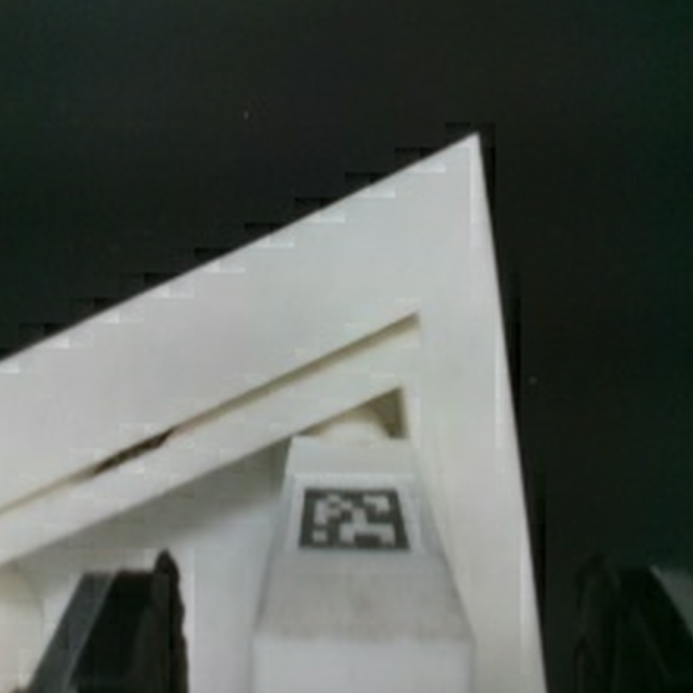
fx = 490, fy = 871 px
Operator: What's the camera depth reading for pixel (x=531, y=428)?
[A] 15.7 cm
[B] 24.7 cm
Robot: A
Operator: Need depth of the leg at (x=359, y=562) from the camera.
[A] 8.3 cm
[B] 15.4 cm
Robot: A
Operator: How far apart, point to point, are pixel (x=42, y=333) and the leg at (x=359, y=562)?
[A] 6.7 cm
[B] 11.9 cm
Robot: B
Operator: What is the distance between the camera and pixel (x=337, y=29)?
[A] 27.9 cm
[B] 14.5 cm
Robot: B
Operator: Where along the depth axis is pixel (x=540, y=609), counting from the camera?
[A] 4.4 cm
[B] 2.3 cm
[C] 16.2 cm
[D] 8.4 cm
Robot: C
